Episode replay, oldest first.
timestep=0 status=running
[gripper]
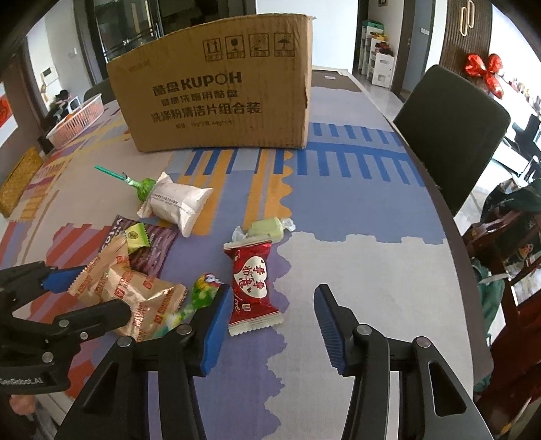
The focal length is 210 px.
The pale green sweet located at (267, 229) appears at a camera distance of 0.16 m.
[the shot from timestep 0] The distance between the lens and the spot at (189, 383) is 0.05 m.
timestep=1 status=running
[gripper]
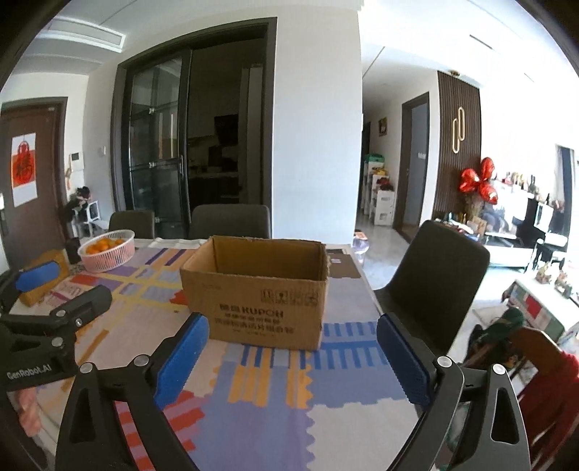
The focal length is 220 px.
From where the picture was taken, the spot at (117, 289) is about 0.50 m away.
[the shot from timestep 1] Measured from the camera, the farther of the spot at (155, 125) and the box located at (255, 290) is the spot at (155, 125).
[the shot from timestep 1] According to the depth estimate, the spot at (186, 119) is 1.44 m from the camera.
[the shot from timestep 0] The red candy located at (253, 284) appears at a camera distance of 0.12 m.
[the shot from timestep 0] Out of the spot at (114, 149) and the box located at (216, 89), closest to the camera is the box located at (216, 89).
